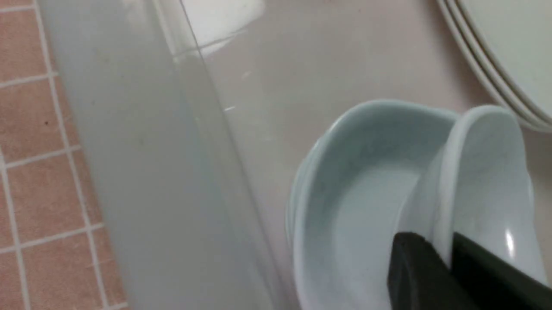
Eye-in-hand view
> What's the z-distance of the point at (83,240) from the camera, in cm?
around 22.0 cm
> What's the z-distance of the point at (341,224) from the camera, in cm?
around 20.3 cm
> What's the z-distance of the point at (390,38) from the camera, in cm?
around 26.3 cm
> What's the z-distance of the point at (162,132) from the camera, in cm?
around 23.4 cm
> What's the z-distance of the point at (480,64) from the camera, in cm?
around 23.7 cm
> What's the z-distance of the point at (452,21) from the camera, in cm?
around 24.6 cm
